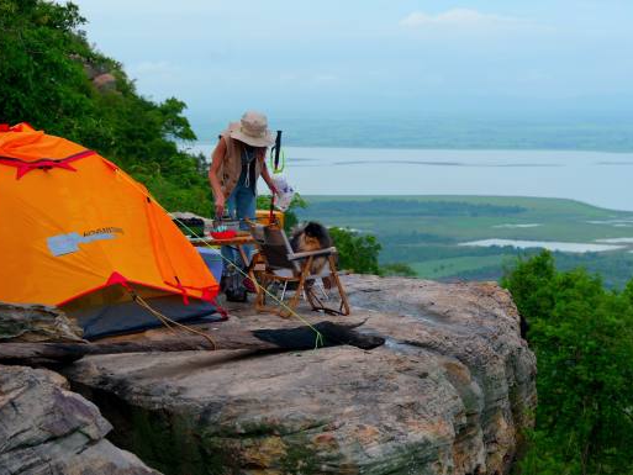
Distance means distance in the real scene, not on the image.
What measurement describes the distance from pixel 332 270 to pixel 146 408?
134 inches

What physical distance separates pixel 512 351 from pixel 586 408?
604 inches

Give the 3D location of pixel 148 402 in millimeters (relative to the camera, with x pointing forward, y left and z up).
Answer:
(9992, 1563, -1540)

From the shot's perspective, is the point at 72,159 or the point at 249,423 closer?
the point at 249,423

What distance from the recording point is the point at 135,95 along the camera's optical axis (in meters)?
58.4

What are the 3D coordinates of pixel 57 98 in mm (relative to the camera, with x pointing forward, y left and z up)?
(24841, 5994, 3225)

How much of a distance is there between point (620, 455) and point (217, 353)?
63.9 ft

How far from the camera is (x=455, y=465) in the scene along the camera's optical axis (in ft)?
38.1

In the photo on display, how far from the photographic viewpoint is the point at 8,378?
8.52 metres

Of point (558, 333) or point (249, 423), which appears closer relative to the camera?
point (249, 423)

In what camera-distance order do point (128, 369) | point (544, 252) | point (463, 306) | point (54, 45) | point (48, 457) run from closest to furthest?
point (48, 457) → point (128, 369) → point (463, 306) → point (54, 45) → point (544, 252)

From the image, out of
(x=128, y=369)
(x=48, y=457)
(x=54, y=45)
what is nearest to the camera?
(x=48, y=457)

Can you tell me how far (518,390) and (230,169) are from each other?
486 cm

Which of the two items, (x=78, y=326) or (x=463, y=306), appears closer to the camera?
(x=78, y=326)

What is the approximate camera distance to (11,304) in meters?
9.94

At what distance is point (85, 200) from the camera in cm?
1203

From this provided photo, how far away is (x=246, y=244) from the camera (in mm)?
13830

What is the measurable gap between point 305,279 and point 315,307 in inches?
27.5

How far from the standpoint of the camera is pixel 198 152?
68515 mm

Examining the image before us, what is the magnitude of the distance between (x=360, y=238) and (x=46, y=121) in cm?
2514

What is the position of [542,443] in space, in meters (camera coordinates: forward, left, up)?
(26.35, -5.57, -5.08)

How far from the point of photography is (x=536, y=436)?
21.5 metres

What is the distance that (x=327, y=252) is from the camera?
41.0ft
